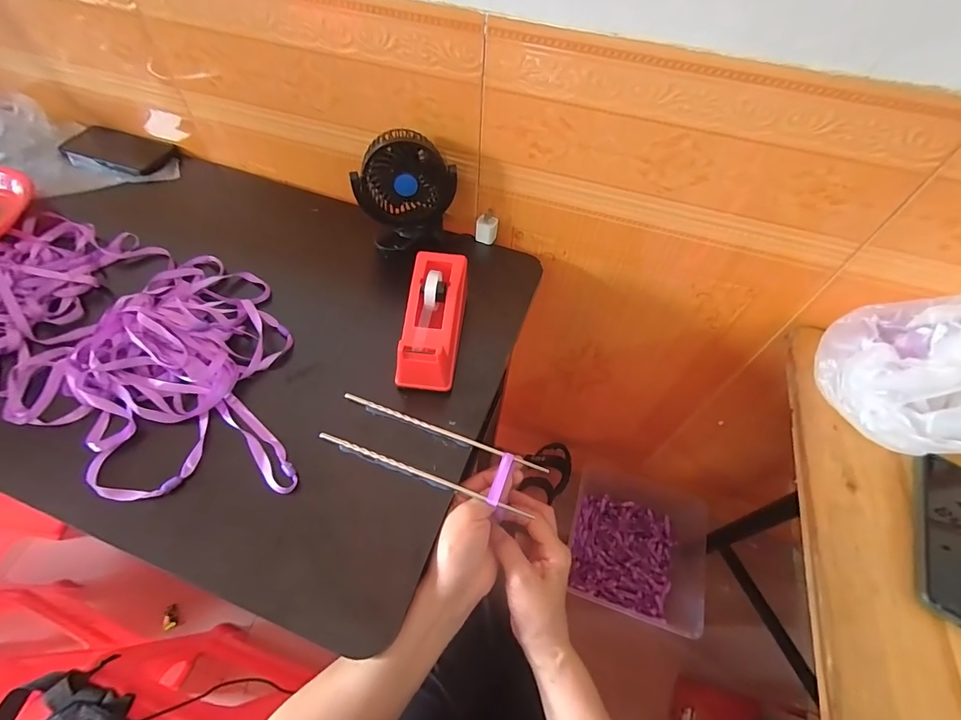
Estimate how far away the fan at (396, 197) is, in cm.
54.9
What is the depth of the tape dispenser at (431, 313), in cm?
47.6
